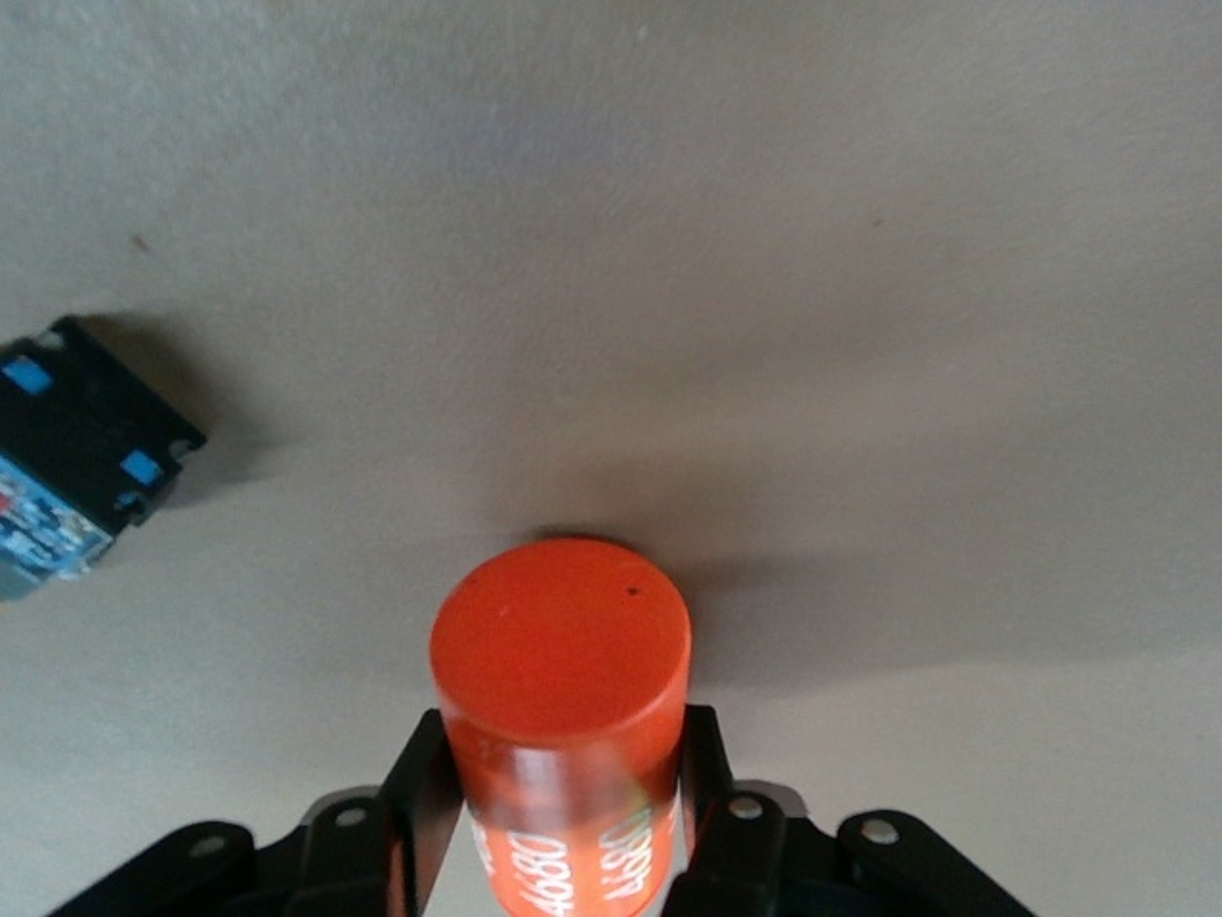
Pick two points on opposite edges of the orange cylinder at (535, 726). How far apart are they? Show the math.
Real size ≈ 4.0 cm
Endpoints: (445, 726), (682, 726)
Size in pixels = 682 - 445 = 237 px
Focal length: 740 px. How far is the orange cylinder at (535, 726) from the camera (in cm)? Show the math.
Depth = focal length * real size / size in pixels = 740 * 4.0 / 237 = 12.5 cm
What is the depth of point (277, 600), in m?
0.17
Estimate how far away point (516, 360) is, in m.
0.12
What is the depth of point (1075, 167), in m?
0.10
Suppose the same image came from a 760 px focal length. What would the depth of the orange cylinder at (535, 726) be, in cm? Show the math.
Depth = focal length * real size / size in pixels = 760 * 4.0 / 237 = 12.8 cm
